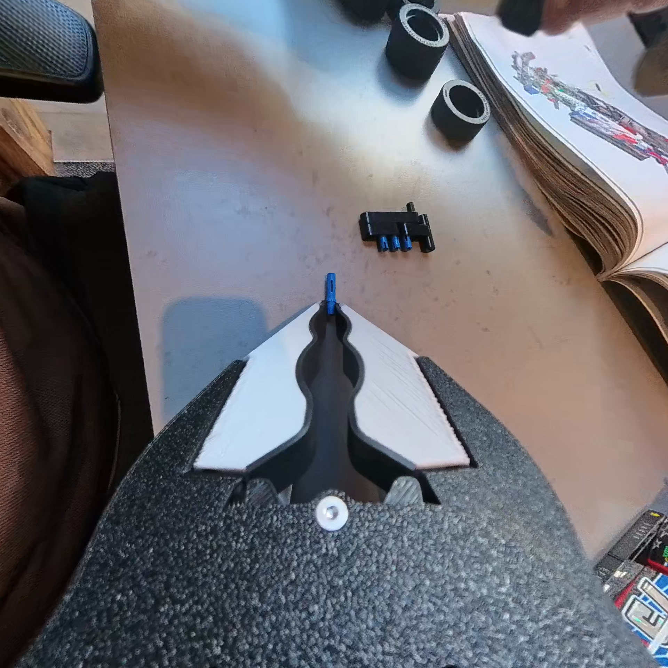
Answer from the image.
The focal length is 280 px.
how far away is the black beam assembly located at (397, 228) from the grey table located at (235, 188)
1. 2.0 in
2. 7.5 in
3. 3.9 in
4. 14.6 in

3

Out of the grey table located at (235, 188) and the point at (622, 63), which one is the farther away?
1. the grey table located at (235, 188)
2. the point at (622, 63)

2

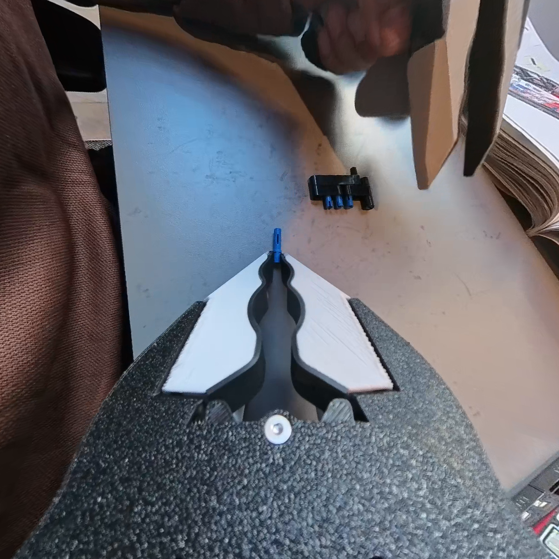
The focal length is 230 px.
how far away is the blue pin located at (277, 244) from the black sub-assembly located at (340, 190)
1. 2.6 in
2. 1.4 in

1

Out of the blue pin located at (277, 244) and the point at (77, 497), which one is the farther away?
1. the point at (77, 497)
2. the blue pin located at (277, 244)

2

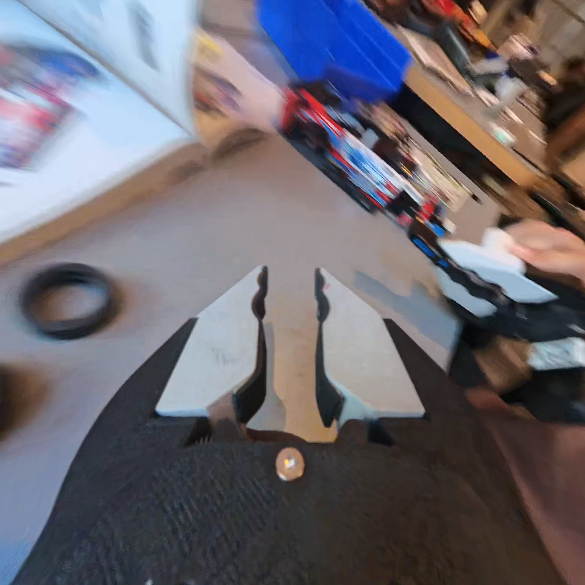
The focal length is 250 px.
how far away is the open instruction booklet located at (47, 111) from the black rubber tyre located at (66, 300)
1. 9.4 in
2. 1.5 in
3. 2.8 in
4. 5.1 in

4

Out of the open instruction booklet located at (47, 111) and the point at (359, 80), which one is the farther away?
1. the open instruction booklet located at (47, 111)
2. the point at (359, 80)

2

